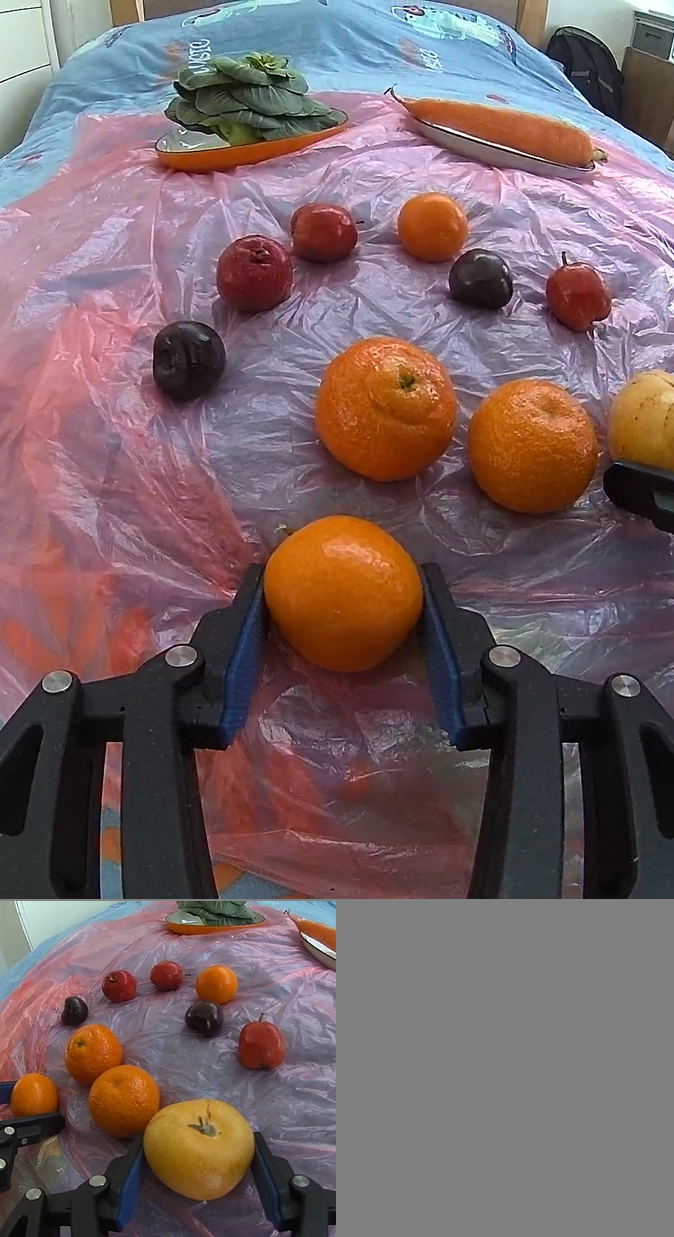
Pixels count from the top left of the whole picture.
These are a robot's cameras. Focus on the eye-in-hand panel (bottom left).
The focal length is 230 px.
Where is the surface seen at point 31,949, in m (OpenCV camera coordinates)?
(-0.603, -0.510, 0.753)

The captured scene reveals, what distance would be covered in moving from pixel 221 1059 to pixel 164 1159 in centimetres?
8.8

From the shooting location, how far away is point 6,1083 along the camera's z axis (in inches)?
5.96

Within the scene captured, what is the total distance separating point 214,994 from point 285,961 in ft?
0.392

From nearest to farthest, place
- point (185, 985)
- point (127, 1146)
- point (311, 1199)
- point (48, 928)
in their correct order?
point (311, 1199), point (127, 1146), point (185, 985), point (48, 928)

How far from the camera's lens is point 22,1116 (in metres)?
0.141

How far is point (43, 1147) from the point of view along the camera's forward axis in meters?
0.137

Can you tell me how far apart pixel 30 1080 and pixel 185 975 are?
17.9cm

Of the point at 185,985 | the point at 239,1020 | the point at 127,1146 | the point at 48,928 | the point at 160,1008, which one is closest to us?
the point at 127,1146

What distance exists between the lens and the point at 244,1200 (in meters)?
0.097

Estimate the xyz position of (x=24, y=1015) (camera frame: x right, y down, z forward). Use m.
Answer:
(-0.160, -0.059, 0.211)

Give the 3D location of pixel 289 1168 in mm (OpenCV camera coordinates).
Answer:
(49, 41, 77)

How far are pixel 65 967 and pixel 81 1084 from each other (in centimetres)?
19.4

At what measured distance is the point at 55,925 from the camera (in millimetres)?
787

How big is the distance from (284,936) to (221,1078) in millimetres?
269

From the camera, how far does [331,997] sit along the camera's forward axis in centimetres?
16.7

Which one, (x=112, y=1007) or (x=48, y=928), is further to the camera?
(x=48, y=928)

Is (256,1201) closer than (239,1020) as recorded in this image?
Yes

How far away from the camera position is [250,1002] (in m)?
0.186

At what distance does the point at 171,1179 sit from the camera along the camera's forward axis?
0.091m

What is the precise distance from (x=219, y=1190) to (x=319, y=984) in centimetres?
21.5

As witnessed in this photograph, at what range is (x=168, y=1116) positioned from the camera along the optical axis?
0.102 meters
